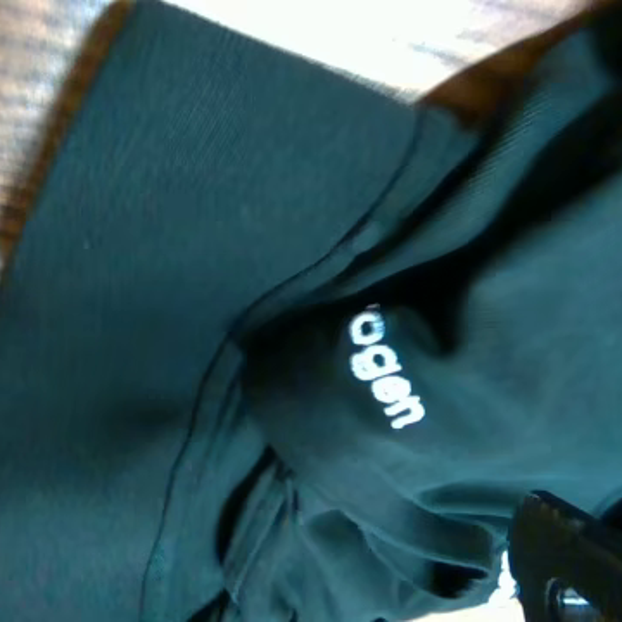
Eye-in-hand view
- In gripper-forward terms, how far away is the black fabric at (x=291, y=241) from the tips?
- 45 mm
- By how much, and which way, is the black fabric at (x=291, y=241) off to the side of the gripper?
- right 10 mm
- up or down in the picture so the gripper points at the black fabric at (x=291, y=241)
- up
